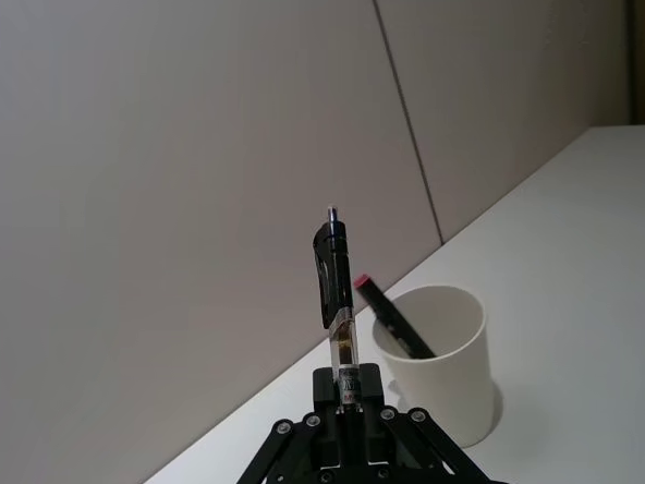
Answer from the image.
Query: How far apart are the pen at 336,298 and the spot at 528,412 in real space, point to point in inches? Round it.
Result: About 10 inches
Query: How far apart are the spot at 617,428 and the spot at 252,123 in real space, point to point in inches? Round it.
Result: About 16 inches
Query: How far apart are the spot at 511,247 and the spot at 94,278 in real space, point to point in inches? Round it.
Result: About 19 inches
